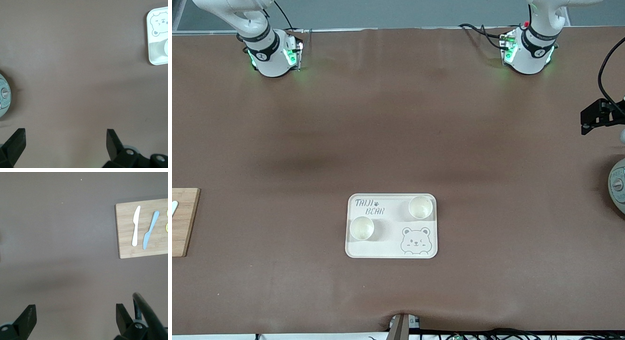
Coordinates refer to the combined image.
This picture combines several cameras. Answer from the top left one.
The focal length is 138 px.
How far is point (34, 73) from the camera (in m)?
0.602
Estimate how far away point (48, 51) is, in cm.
58.4
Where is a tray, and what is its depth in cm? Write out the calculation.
Position in the image: (158, 61)
Opposite edges: (166, 6), (166, 63)
Apparent size = 63 − 6 = 57 px
Real size ≈ 22.3 cm
Depth = focal length × real size ÷ apparent size = 138 × 22.3 ÷ 57 = 54.0 cm
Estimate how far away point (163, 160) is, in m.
0.094
